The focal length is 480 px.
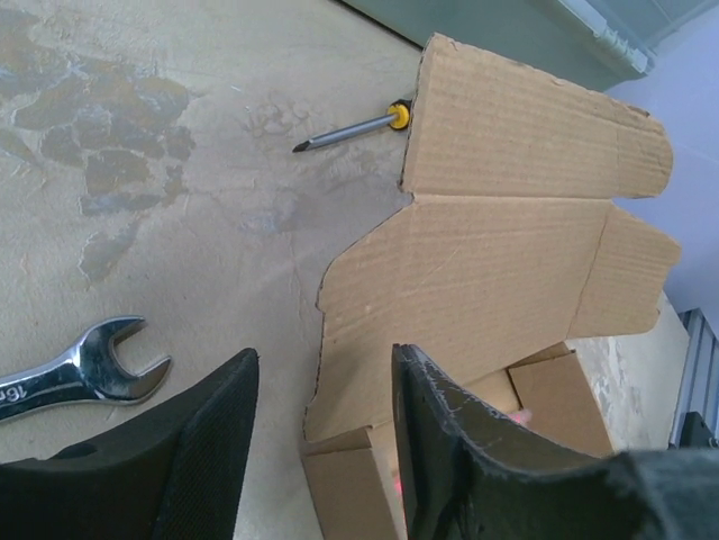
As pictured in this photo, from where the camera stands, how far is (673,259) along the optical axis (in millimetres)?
283

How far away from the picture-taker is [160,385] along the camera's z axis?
19.0 cm

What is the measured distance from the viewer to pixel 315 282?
0.849 feet

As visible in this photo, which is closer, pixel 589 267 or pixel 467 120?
pixel 467 120

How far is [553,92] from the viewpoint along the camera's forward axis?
19.2 centimetres

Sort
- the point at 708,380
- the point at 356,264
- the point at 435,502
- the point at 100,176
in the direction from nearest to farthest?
the point at 435,502
the point at 356,264
the point at 100,176
the point at 708,380

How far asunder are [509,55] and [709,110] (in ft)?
0.980

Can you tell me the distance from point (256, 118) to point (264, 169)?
0.033 metres

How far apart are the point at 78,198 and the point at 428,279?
0.145m

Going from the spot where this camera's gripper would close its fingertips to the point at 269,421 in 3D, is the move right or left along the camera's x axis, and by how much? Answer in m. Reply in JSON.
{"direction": "left", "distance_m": 0.032}

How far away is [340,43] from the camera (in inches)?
13.80

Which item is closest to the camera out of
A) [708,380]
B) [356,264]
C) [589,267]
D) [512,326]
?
[356,264]

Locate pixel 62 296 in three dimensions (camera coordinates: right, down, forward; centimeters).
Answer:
(-11.2, 1.0, 17.9)

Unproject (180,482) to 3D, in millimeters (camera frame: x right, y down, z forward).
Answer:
(-30, 35, 79)

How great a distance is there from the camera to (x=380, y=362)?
0.576 feet

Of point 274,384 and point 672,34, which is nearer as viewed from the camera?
point 274,384

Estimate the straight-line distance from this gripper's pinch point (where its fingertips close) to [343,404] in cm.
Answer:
2.7

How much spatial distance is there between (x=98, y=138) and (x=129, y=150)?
13 mm

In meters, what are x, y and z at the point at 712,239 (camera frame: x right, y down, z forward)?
(0.444, -0.039, 0.603)

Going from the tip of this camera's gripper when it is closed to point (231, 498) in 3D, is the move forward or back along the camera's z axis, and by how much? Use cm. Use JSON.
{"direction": "back", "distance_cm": 3.9}

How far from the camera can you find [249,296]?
0.230 meters

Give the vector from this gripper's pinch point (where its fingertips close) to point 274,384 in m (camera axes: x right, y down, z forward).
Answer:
(-0.031, 0.027, 0.074)

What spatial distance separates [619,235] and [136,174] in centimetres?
25.5

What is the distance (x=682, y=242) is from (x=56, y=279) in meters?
0.698

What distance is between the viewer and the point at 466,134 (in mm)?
167

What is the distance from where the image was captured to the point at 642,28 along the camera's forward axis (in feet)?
1.365

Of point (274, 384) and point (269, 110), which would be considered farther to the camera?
point (269, 110)
